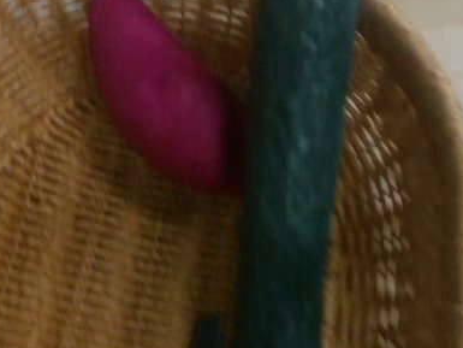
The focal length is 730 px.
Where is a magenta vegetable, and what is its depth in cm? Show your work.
Position in the image: (164, 96)
Endpoints: (121, 135), (200, 62)
Span in the image = √((200 - 121)² + (135 - 62)²) = 108 px
Actual span ≈ 4.7 cm
Depth = focal length · actual span / span in the image = 730 · 4.7 / 108 = 31.8 cm
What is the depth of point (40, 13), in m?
0.335
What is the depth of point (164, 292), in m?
0.322
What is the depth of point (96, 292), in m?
0.322
